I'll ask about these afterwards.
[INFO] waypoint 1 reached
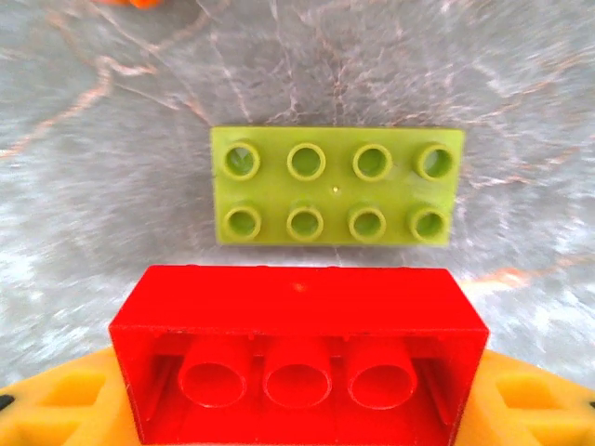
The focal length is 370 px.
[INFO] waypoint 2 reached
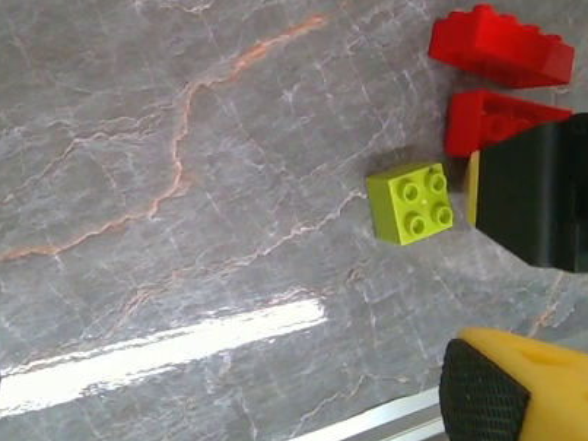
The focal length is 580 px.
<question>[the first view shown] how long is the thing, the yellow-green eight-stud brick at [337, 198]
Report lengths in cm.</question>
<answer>~6 cm</answer>
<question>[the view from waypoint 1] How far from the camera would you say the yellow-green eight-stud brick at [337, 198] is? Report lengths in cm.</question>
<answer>~10 cm</answer>
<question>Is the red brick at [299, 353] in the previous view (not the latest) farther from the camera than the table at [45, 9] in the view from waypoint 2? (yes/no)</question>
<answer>no</answer>
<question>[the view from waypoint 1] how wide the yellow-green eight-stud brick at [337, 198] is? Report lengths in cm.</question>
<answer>~3 cm</answer>
